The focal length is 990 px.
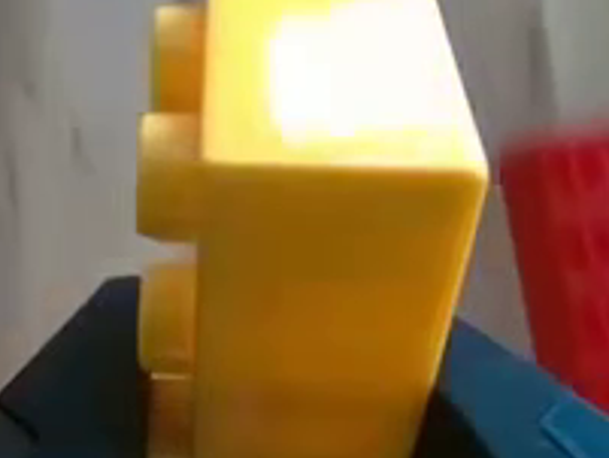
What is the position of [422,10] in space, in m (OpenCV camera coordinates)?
(0.010, -0.019, 0.085)

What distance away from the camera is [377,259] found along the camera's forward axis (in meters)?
0.07

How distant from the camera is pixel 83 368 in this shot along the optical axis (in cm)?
8.0

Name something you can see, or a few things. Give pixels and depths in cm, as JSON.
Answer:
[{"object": "yellow block", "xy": [307, 271], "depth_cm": 7.3}]

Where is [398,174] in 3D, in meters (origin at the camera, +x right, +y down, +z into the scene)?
(0.006, -0.004, 0.069)

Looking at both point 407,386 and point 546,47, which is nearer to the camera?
point 407,386

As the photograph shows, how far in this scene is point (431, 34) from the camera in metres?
0.08

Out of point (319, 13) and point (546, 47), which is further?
point (546, 47)

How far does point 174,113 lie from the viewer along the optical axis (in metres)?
0.08

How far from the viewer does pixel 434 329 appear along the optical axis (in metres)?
0.08

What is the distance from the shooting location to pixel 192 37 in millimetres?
84

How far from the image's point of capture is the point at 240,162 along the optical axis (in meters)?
0.07

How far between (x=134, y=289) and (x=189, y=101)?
27mm

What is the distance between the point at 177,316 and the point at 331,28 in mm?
27

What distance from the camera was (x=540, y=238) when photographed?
0.22 metres

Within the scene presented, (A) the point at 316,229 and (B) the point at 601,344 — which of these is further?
(B) the point at 601,344

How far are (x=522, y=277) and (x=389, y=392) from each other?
0.501ft

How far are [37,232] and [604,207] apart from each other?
0.391 ft
